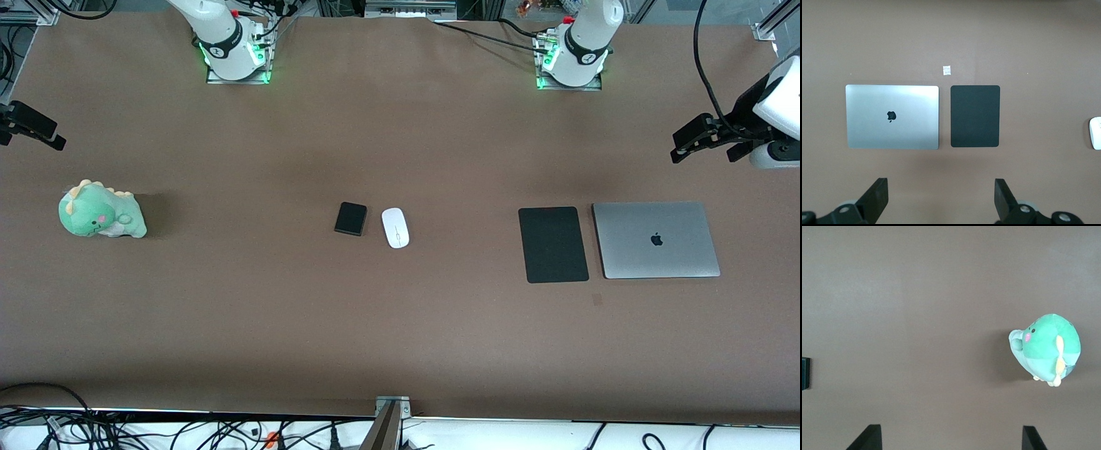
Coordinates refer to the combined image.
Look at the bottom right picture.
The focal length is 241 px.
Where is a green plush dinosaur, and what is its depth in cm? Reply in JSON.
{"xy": [1046, 346], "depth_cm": 41.5}
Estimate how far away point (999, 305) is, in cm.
58.4
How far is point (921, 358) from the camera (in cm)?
60.5
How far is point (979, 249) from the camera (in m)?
0.569
